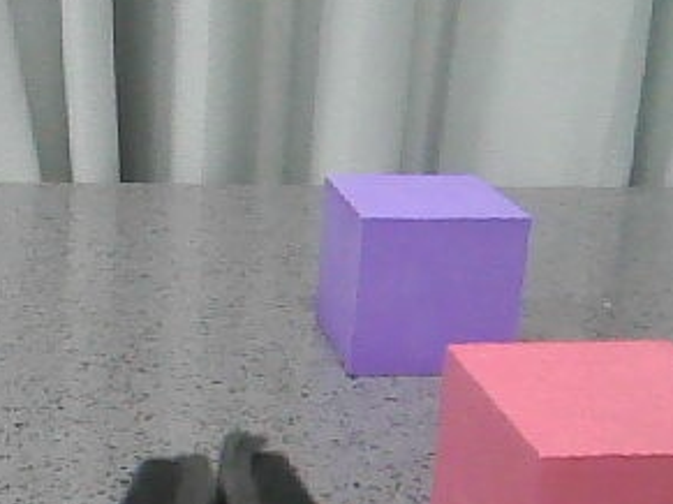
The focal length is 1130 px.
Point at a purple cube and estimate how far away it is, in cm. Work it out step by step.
Location: (422, 248)
Opposite edges: (320, 272), (522, 278)
Apparent size = sqrt((522 - 320)^2 + (278 - 272)^2) = 202 px
Physical size: about 7.7 cm
Distance from the camera = focal length * physical size / apparent size = 1130 * 7.7 / 202 = 43.1 cm
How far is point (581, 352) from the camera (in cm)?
28.1
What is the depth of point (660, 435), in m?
0.240
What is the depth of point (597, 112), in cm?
66.5
